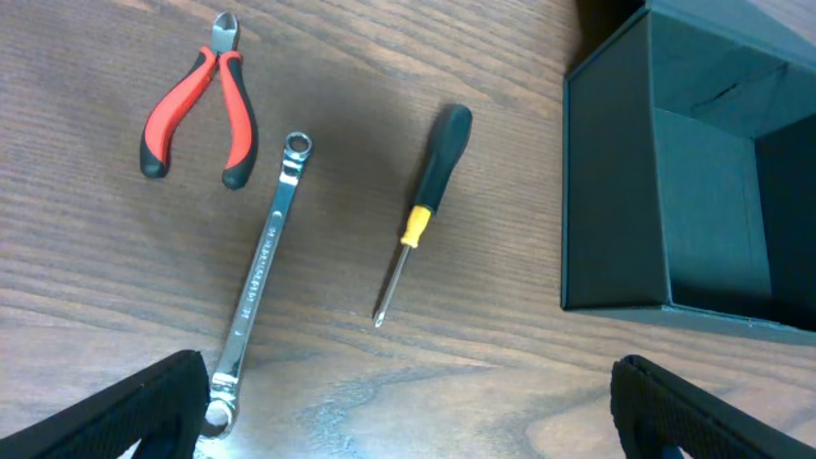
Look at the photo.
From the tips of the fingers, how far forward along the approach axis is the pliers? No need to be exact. 6 inches
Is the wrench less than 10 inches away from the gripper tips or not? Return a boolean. True
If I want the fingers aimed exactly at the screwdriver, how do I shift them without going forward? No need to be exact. Right by 1 inch, up by 1 inch
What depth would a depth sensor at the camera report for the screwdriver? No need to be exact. 10 inches
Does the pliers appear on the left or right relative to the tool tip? Left
